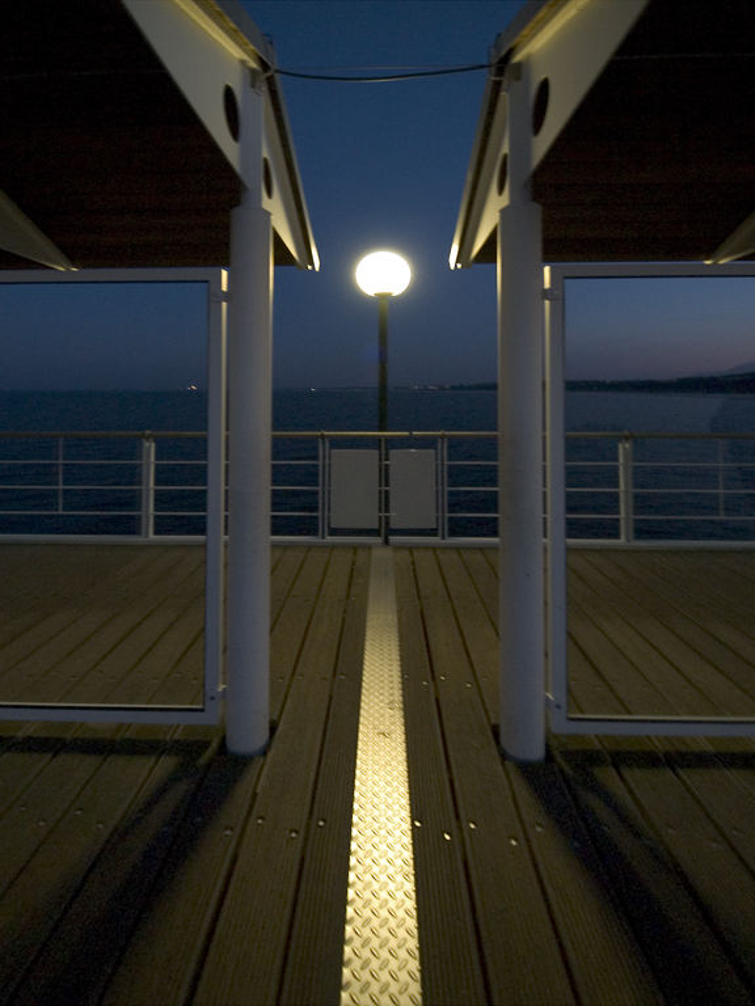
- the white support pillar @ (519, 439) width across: 0.18 m.
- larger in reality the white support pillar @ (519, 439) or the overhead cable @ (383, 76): The white support pillar.
